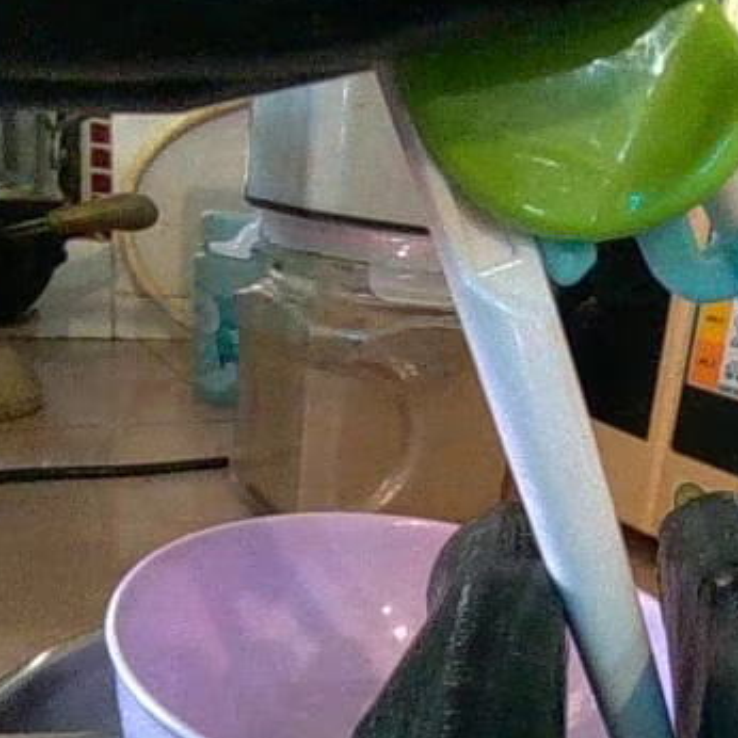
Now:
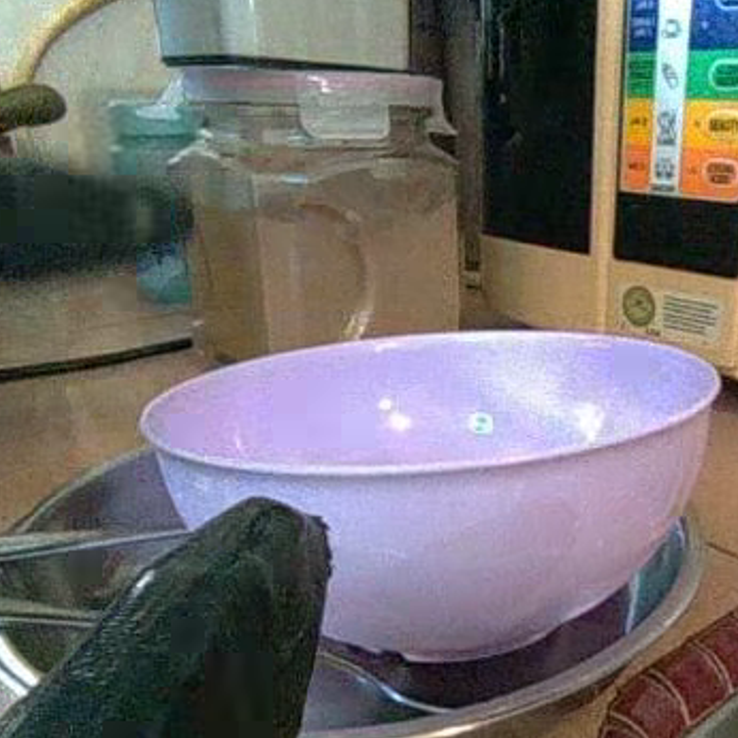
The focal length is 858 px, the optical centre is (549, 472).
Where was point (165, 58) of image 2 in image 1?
[250, 198]
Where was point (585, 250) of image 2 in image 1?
[642, 435]
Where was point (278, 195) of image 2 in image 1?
[332, 349]
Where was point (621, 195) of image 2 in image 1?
[687, 387]
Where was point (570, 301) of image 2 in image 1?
[621, 483]
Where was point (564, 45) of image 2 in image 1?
hidden
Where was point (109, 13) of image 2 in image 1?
[225, 122]
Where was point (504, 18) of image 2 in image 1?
hidden
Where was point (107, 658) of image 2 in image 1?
on the gripper
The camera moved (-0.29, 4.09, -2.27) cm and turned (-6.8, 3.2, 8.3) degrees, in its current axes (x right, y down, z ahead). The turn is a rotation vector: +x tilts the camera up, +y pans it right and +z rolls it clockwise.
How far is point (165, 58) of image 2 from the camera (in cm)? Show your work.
Match in image 1: (250, 198)
Lens distortion: small
With the camera's turn undone = (250, 198) rotated by (6.8, -3.2, -8.3) degrees = (134, 127)
Shift in y = 127 − 58 = 69 px
Pixels from centre = 127 − 472 = -345 px
Depth = (focal length × move down − pixels from centre × move ahead) / shift = (858 × 4.09 − (-345) × (-2.27)) / 69 = (3509.22 − 783.15) / 69 = 2726.07 / 69 = 39.5 cm
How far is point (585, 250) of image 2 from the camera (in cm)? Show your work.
Match in image 1: (642, 435)
Lens distortion: small
With the camera's turn undone = (642, 435) rotated by (6.8, -3.2, -8.3) degrees = (581, 323)
Shift in y = 323 − 250 = 73 px
Pixels from centre = 323 − 472 = -149 px
Depth = (focal length × move down − pixels from centre × move ahead) / shift = (858 × 4.09 − (-149) × (-2.27)) / 73 = (3509.22 − 338.23) / 73 = 3170.99 / 73 = 43.4 cm
